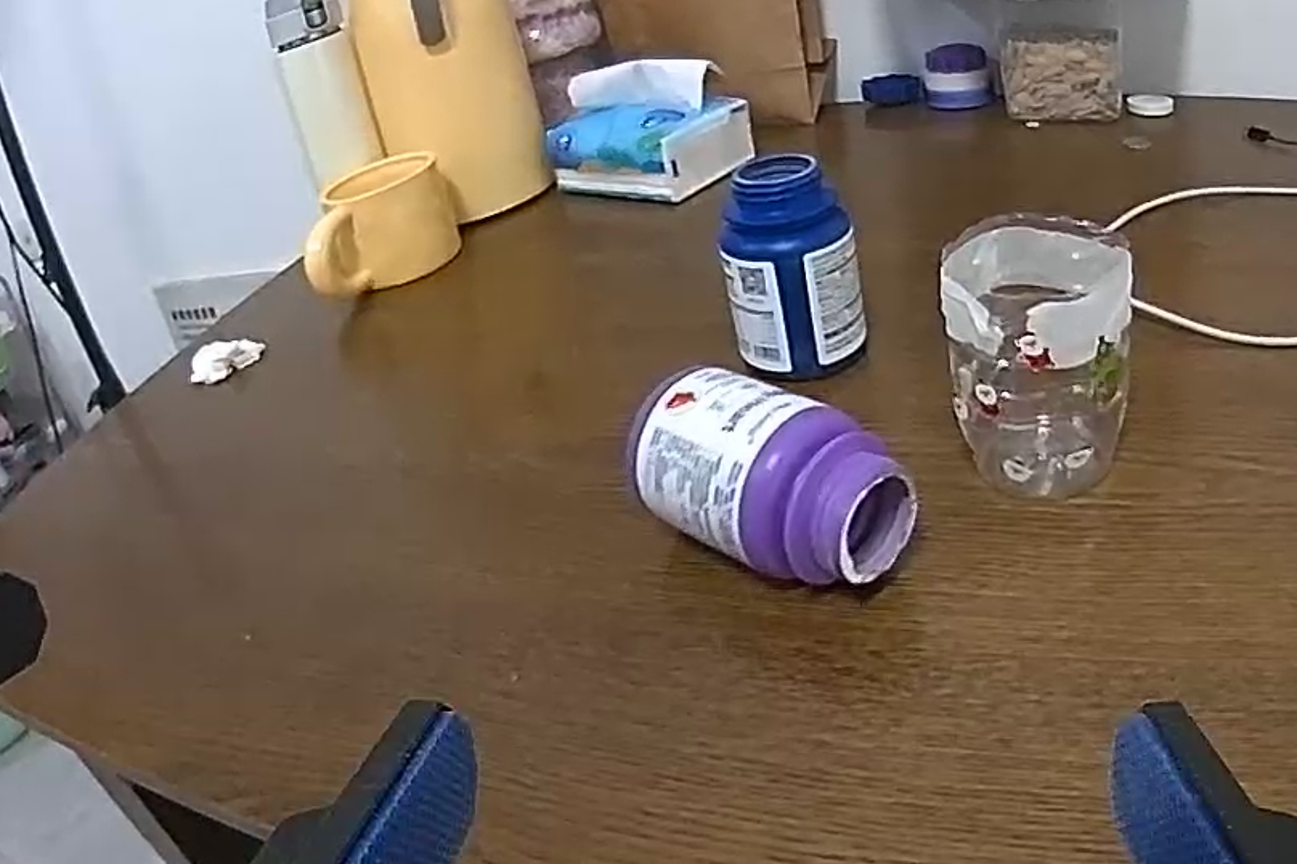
Q1. If motion from the purple bottle at column 760, row 474's position to the yellow mug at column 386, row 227's position continued one more equal step, would it end up to the right or left of the yellow mug? Answer in JSON.
A1. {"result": "left"}

Q2. Coming at the yellow mug from the same side as the blue bottle at column 787, row 264: is that the left or right in the camera image? Answer in JSON.
A2. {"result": "right"}

Q3. A time-of-flight sensor at the camera times light round trips. Which gives the longer round trip: the purple bottle at column 760, row 474 or the yellow mug? Answer in JSON.
A3. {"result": "the yellow mug"}

